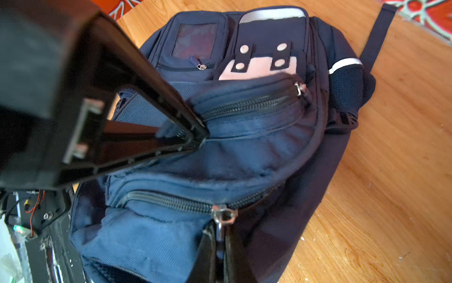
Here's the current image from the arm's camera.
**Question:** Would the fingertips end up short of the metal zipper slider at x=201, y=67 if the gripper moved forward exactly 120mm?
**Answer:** yes

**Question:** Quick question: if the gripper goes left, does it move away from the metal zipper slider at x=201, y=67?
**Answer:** no

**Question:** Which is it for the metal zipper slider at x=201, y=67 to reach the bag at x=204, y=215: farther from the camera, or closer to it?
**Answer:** closer

